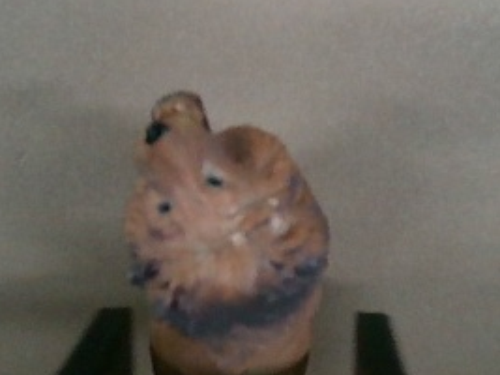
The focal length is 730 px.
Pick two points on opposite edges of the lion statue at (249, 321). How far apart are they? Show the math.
Physical span ≈ 2.9 cm
Opposite edges: (146, 309), (313, 329)
Span in the image = √((313 - 146)² + (329 - 309)²) = 168 px
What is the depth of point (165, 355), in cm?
12.3
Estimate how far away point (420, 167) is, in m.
0.172
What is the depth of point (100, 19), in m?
0.163
